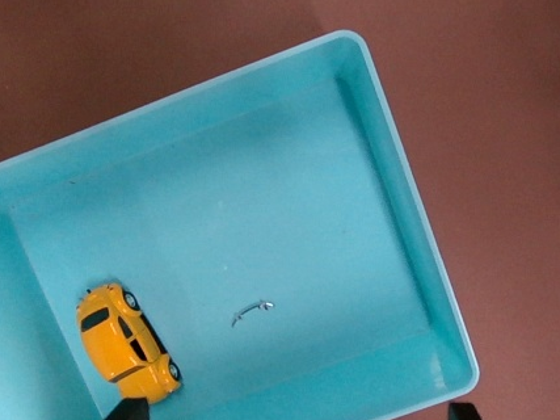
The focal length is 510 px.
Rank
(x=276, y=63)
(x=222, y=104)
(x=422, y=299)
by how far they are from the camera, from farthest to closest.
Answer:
(x=422, y=299) > (x=222, y=104) > (x=276, y=63)

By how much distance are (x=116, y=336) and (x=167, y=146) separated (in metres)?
0.155

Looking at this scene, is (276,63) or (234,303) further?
(234,303)

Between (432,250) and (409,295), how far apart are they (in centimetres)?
12.0

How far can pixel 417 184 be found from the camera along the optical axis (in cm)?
40.3

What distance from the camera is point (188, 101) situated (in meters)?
0.333

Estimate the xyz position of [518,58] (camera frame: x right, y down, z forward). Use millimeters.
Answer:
(187, -119, 383)

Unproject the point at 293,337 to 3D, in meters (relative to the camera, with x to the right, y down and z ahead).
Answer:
(0.012, 0.108, 0.427)

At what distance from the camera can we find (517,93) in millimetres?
386

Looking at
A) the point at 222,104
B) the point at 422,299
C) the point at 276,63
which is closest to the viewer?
the point at 276,63

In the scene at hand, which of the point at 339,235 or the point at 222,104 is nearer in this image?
the point at 222,104

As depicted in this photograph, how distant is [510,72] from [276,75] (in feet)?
0.620

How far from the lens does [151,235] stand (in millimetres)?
432

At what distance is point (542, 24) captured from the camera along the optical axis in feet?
1.242

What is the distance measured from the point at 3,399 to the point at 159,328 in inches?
4.69

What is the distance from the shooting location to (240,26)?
40.6 centimetres

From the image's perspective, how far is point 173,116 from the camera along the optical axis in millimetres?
354

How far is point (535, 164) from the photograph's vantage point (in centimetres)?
39.0

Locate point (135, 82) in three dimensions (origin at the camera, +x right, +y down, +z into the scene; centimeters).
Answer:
(-11.3, -10.1, 42.1)

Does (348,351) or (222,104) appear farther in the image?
(348,351)

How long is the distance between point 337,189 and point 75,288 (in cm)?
23.5

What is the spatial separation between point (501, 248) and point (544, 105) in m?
0.119

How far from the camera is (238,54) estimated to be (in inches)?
16.10
